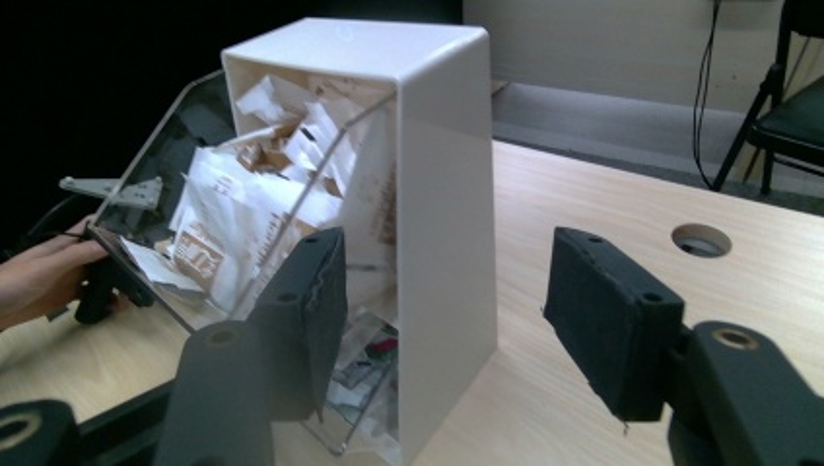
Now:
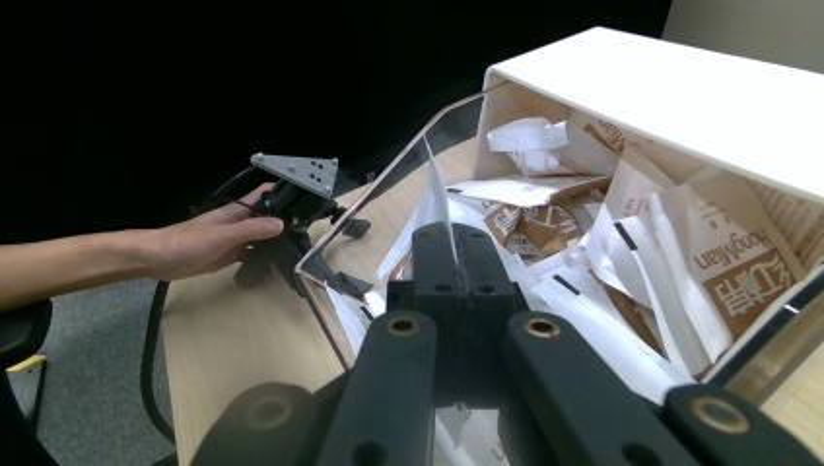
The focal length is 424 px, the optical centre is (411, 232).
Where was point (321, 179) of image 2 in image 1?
[144, 195]
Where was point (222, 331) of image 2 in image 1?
[69, 369]
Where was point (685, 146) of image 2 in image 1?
[320, 68]
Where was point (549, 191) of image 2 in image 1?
[275, 127]
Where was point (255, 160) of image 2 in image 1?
[64, 183]
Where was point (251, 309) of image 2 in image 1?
[100, 341]
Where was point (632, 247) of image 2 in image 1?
[312, 139]
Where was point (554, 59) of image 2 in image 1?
[269, 40]
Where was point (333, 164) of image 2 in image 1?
[156, 182]
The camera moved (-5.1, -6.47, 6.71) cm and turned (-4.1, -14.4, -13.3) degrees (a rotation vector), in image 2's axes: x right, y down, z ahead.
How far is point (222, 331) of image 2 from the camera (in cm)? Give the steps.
Match in image 1: (69, 369)
Lens distortion: small
Without the rotation = (69, 369) rotated by (4.1, 14.4, 13.3) degrees = (206, 261)
Disparity in y = 261 − 331 = -70 px
Pixels from centre = 261 − 232 = 29 px
Depth = (focal length × move down − pixels from centre × move ahead) ÷ disparity = (424 × (-6.47) − 29 × 6.71) ÷ (-70) = (-2743.28 − 194.59) ÷ (-70) = -2937.87 ÷ (-70) = 42.0 cm
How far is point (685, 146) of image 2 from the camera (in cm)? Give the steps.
Match in image 1: (320, 68)
Lens distortion: small
Without the rotation = (320, 68) rotated by (4.1, 14.4, 13.3) degrees = (470, 30)
Disparity in x = 470 − 685 = -215 px
Pixels from centre = 470 − 411 = 59 px
Depth = (focal length × move right − pixels from centre × move ahead) ÷ disparity = (424 × (-5.1) − 59 × 6.71) ÷ (-215) = (-2162.4 − 395.89) ÷ (-215) = -2558.29 ÷ (-215) = 11.9 cm
